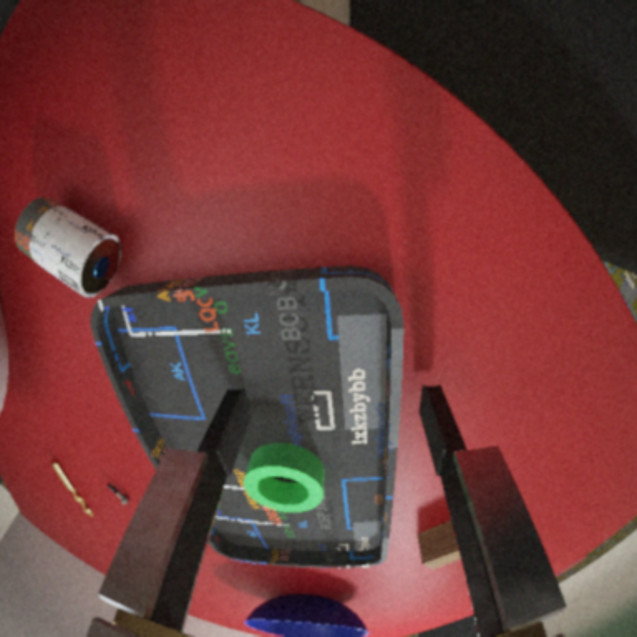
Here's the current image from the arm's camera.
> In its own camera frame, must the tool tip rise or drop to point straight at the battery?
Up.
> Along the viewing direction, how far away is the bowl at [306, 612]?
Approx. 9.7 in.
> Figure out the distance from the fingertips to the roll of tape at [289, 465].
Approx. 1.9 in.
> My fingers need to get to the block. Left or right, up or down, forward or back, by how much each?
Right by 3.2 in, down by 6.1 in and back by 0.6 in.
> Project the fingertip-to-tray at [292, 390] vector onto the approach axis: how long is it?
Approx. 0.3 in.
